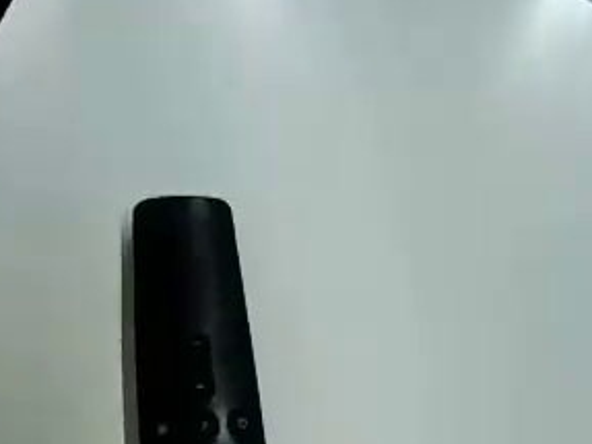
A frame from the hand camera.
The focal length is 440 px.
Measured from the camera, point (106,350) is 132 millimeters away.
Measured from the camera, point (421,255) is 182 millimeters away.
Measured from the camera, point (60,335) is 131 millimeters away.
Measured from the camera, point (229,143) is 199 millimeters away.
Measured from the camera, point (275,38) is 267 millimeters away.
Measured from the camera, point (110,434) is 115 millimeters away.
